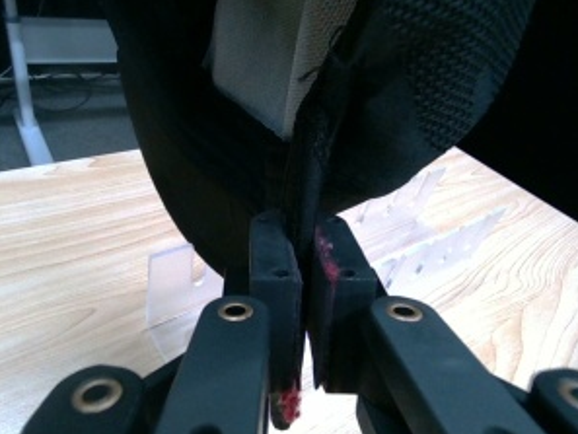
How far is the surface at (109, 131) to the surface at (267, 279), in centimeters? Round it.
~168 cm
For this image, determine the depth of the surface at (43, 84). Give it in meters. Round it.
~1.72 m
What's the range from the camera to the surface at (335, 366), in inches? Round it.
~3 in
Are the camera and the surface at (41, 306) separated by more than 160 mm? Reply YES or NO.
YES
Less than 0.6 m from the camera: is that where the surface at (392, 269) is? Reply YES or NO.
YES
